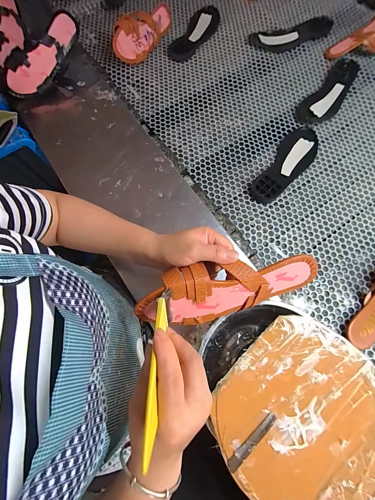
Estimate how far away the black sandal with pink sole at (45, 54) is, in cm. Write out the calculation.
Endpoints: (6, 87), (77, 26)
True size ≈ 23.6 cm
Size in the image = √((77 − 6)² + (87 − 26)²) = 94 px
Focal length ≈ 220 px
Distance = focal length × true size ÷ size in the image = 220 × 23.6 ÷ 94 = 55.2 cm
